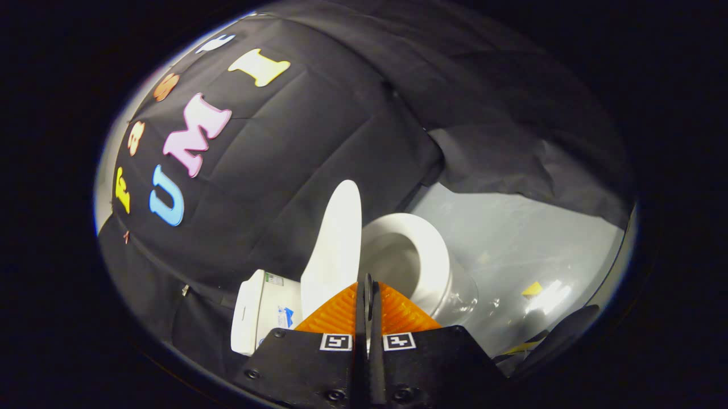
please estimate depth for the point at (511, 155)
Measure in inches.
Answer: around 22.9 in
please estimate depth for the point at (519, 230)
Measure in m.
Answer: around 0.580 m
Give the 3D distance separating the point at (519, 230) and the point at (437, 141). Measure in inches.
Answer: around 26.0 in
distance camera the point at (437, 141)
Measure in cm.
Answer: around 89.1 cm
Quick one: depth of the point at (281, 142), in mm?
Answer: around 640 mm
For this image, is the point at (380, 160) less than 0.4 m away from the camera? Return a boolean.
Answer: false
